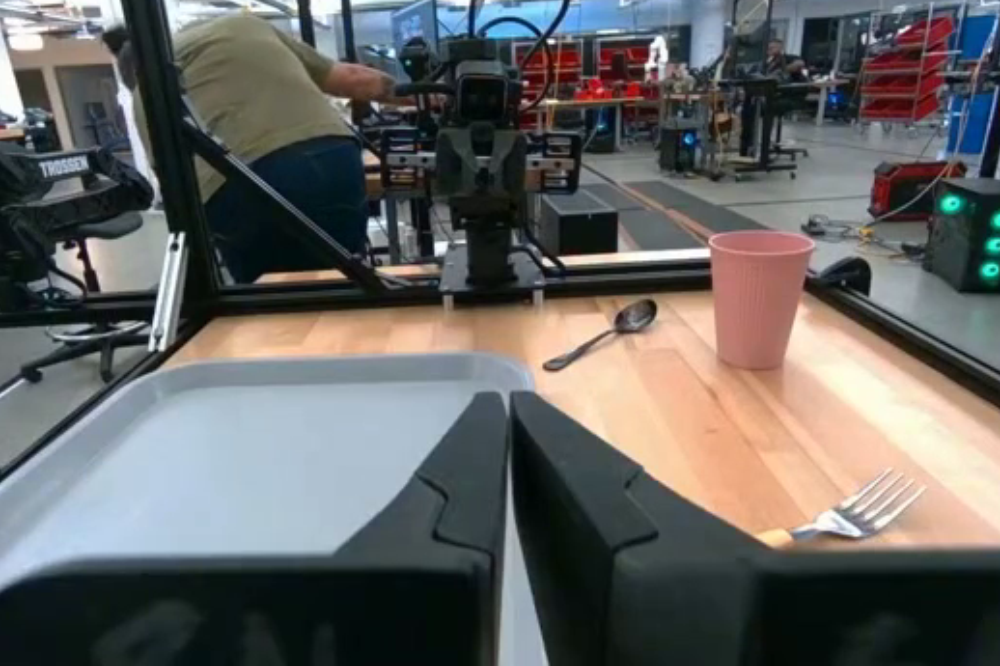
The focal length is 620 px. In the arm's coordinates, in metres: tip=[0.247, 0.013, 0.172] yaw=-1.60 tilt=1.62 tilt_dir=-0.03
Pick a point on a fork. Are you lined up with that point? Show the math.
Fork: at (858, 518)
Going straight down, the gripper lands: below the image
Offset right in the image ≈ 0.207 m
Offset up in the image ≈ 0.202 m
Image right, in the arm's axes = (cos(yaw), sin(yaw)) = (cos(-1.60), sin(-1.60)) = (-0.029, -1.000)
Image up, in the arm's axes = (-sin(yaw), cos(yaw)) = (1.000, -0.029)
Move = offset right × image right + offset up × image up = 0.207 × (-0.029, -1.000) + 0.202 × (1.000, -0.029) = (0.196, -0.213) m
New position = tip + move = (0.247, 0.013) + (0.196, -0.213) = (0.443, -0.200) m
Distance to move = √(0.196² + (-0.213)²) = 0.289 m
Lined up (within 0.02 m)? 0.289 ≥ 0.02, so no
